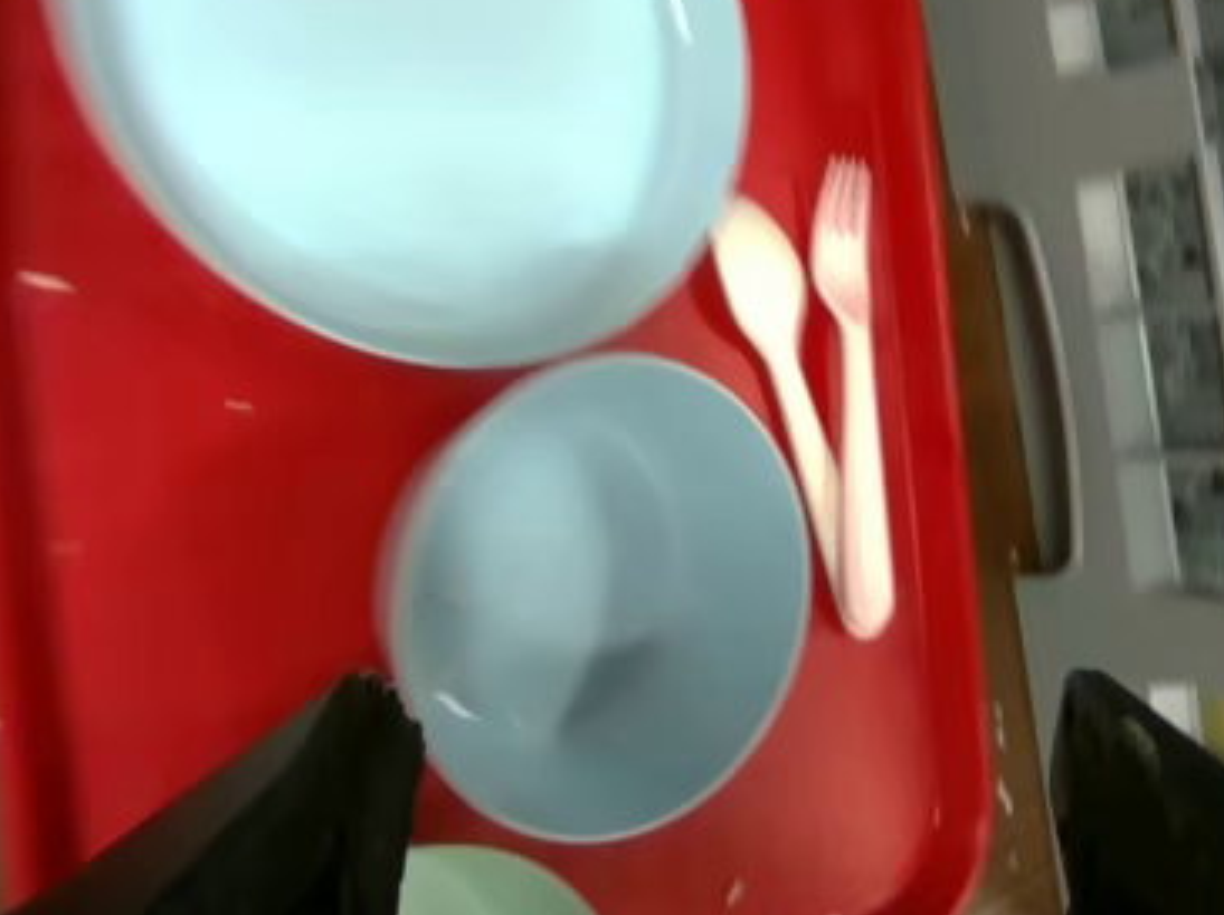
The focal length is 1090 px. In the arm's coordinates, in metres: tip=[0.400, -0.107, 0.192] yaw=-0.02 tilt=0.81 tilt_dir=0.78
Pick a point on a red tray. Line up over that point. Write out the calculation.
Red tray: pixel (192, 444)
Spot straight below the gripper: (226, 545)
Offset right in the picture ≈ -0.008 m
Offset up in the picture ≈ 0.024 m
Picture right, in the arm's axes = (cos(yaw), sin(yaw)) = (cos(-0.02), sin(-0.02)) = (1.000, -0.020)
Picture up, in the arm's axes = (-sin(yaw), cos(yaw)) = (0.020, 1.000)
Move = offset right * picture right + offset up * picture up = -0.008 * (1.000, -0.020) + 0.024 * (0.020, 1.000) = (-0.008, 0.024) m
New position = tip + move = (0.400, -0.107) + (-0.008, 0.024) = (0.392, -0.083) m
Length of the move = sqrt((-0.008)^2 + 0.024^2) = 0.025 m
Lined up before moving (within 0.02 m)? 0.025 >= 0.02, so no
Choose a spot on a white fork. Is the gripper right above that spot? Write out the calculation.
White fork: pixel (843, 206)
Spot straight below the gripper: (226, 545)
Offset right in the picture ≈ 0.194 m
Offset up in the picture ≈ 0.108 m
Picture right, in the arm's axes = (cos(yaw), sin(yaw)) = (cos(-0.02), sin(-0.02)) = (1.000, -0.020)
Picture up, in the arm's axes = (-sin(yaw), cos(yaw)) = (0.020, 1.000)
Move = offset right * picture right + offset up * picture up = 0.194 * (1.000, -0.020) + 0.108 * (0.020, 1.000) = (0.196, 0.104) m
New position = tip + move = (0.400, -0.107) + (0.196, 0.104) = (0.596, -0.003) m
Length of the move = sqrt(0.196^2 + 0.104^2) = 0.222 m
Lined up (within 0.02 m)? 0.222 >= 0.02, so no
